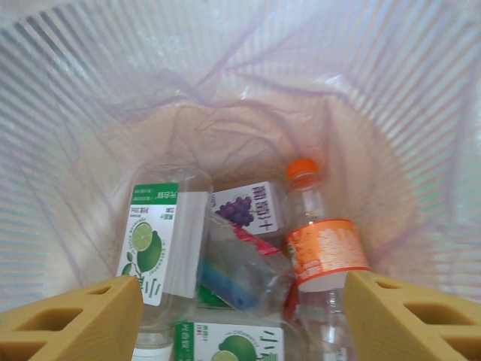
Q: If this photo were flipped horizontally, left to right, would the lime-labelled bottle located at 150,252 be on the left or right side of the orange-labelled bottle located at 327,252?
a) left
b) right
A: b
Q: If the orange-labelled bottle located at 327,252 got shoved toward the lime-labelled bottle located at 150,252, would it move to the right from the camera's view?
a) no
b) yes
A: a
